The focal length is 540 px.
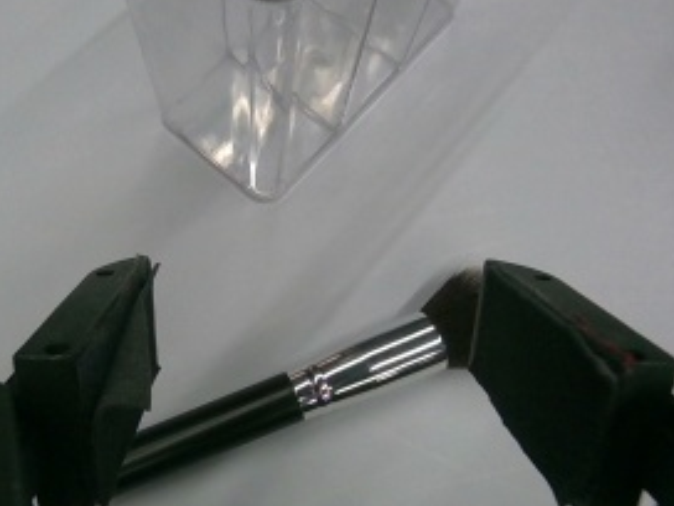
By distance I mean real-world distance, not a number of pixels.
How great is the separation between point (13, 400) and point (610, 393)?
0.252 ft

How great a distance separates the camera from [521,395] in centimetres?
9.2

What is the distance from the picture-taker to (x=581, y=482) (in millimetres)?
79

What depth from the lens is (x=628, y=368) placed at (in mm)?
72

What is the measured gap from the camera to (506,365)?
9.6 centimetres

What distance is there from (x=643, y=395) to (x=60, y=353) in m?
0.075

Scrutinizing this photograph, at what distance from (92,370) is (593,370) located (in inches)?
2.64

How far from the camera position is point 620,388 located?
72 mm

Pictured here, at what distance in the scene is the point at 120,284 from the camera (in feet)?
0.280

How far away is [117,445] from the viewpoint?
7.6 centimetres

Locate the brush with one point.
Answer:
(333, 375)

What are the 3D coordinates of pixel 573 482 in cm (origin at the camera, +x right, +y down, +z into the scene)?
(3.3, 3.3, 8.0)

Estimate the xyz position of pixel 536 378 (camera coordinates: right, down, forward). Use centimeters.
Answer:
(3.1, 2.0, 8.8)

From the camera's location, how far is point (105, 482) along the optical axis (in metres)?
0.071
